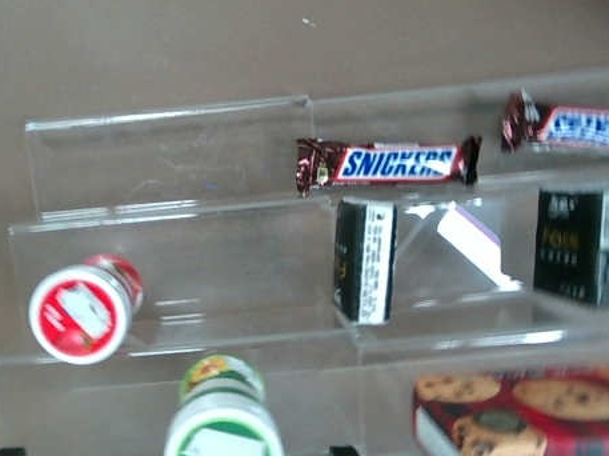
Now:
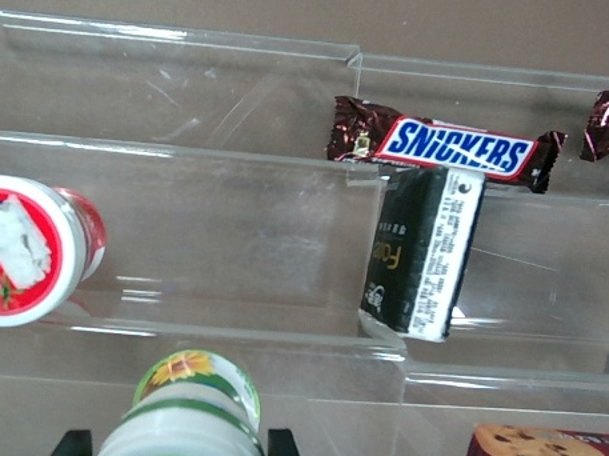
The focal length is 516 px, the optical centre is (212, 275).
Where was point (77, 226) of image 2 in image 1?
[123, 292]
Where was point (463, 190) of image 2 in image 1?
[379, 217]
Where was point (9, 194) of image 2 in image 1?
[77, 281]
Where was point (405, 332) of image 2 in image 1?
[357, 321]
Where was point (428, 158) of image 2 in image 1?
[375, 175]
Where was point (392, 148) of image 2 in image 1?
[345, 173]
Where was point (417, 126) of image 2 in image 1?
[362, 152]
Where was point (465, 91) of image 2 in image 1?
[404, 109]
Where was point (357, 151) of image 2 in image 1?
[319, 179]
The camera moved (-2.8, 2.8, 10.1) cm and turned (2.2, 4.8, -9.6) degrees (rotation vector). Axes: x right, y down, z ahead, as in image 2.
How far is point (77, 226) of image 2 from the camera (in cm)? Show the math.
Match in image 1: (123, 292)
Lens distortion: small
Corrected for the turn = (123, 292) rotated by (-2.2, -4.8, 9.6) degrees = (74, 293)
Parallax in y = 293 - 226 = 67 px
Pixels from centre = 293 - 275 = 18 px
Depth = (focal length * move down - pixels from centre * move ahead) / parallax = (516 * 2.8 - 18 * 10.1) / 67 = (1444.8 - 181.8) / 67 = 1263 / 67 = 18.9 cm
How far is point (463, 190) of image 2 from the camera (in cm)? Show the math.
Match in image 1: (379, 217)
Lens distortion: small
Corrected for the turn = (379, 217) rotated by (-2.2, -4.8, 9.6) degrees = (338, 262)
Parallax in x = 338 - 463 = -125 px
Pixels from centre = 338 - 212 = 126 px
Depth = (focal length * move right - pixels from centre * move ahead) / parallax = (516 * (-2.8) - 126 * 10.1) / (-125) = (-1444.8 - 1272.6) / (-125) = -2717.4 / (-125) = 21.7 cm
